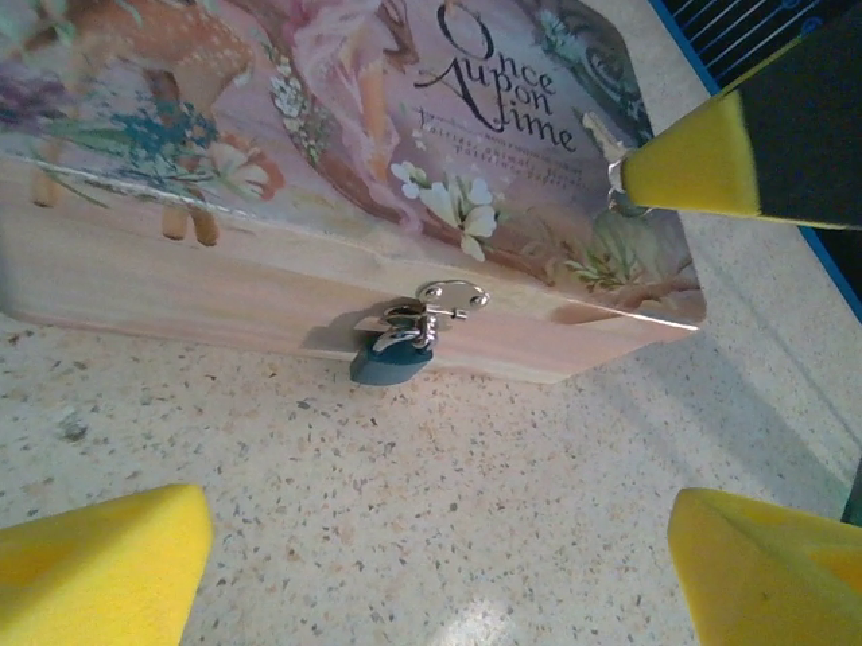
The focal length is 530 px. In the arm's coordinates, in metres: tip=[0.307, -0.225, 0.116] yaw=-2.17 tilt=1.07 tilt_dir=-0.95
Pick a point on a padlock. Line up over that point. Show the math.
Padlock: at (391, 364)
Going straight down, the gripper lands at: (269, 553)
Offset right in the image ≈ 0.022 m
Offset up in the image ≈ 0.058 m
Image right, in the arm's axes = (cos(yaw), sin(yaw)) = (cos(-2.17), sin(-2.17)) = (-0.564, -0.826)
Image up, in the arm's axes = (-sin(yaw), cos(yaw)) = (0.826, -0.564)
Move = offset right · image right + offset up · image up = 0.022 · (-0.564, -0.826) + 0.058 · (0.826, -0.564) = (0.036, -0.051) m
Target = tip + move = (0.307, -0.225) + (0.036, -0.051) = (0.343, -0.276) m
Distance to move = √(0.036² + (-0.051)²) = 0.062 m
Lined up already (within 0.02 m)? 0.062 ≥ 0.02, so no
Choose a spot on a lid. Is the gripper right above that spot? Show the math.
Lid: at (426, 135)
Going straight down, the gripper lands at: (269, 553)
Offset right in the image ≈ 0.006 m
Offset up in the image ≈ 0.114 m
Image right, in the arm's axes = (cos(yaw), sin(yaw)) = (cos(-2.17), sin(-2.17)) = (-0.564, -0.826)
Image up, in the arm's axes = (-sin(yaw), cos(yaw)) = (0.826, -0.564)
Move = offset right · image right + offset up · image up = 0.006 · (-0.564, -0.826) + 0.114 · (0.826, -0.564) = (0.091, -0.069) m
Target = tip + move = (0.307, -0.225) + (0.091, -0.069) = (0.398, -0.294) m
Distance to move = √(0.091² + (-0.069)²) = 0.114 m
Lined up (within 0.02 m)? 0.114 ≥ 0.02, so no
